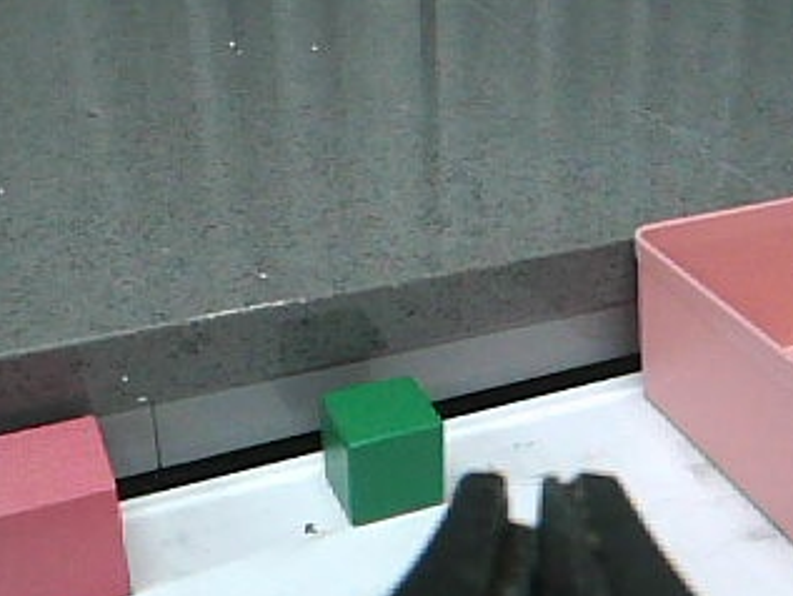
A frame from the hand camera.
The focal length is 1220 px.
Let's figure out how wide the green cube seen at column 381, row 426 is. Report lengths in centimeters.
6.0 cm
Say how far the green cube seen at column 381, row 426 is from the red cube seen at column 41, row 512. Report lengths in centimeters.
15.3 cm
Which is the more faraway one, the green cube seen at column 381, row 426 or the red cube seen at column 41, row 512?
the green cube
